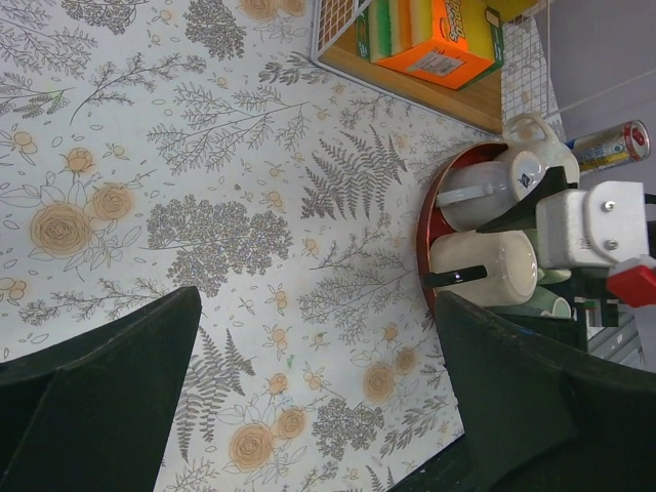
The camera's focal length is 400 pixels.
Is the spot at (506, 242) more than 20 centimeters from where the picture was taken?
yes
